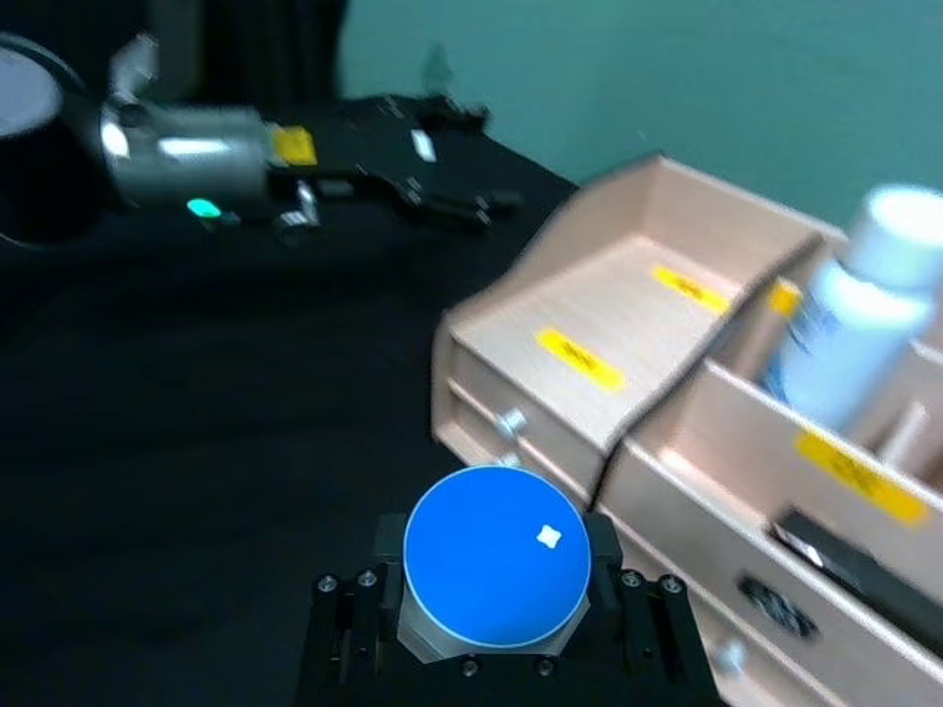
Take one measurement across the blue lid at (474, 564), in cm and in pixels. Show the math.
True size: about 4.7 cm
Opposite edges: (402, 564), (591, 564)
Apparent size = 591 - 402 = 189 px
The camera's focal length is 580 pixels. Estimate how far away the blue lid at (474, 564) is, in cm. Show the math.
Distance = focal length * true size / apparent size = 580 * 4.7 / 189 = 14.4 cm
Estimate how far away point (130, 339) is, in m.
0.412
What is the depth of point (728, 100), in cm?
48.4
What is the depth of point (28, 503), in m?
0.311
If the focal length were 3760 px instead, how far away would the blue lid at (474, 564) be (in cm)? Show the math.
Distance = focal length * true size / apparent size = 3760 * 4.7 / 189 = 93.5 cm
